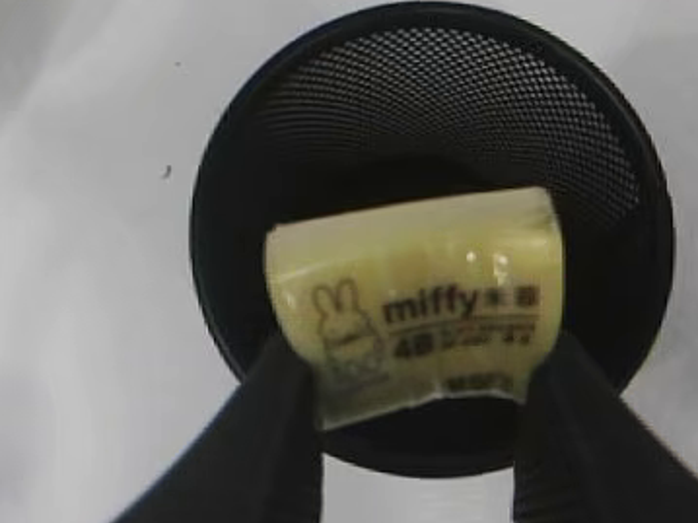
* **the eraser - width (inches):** 1.2
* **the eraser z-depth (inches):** 4.1
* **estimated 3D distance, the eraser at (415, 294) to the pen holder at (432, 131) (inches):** 5.3
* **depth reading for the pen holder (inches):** 9.4
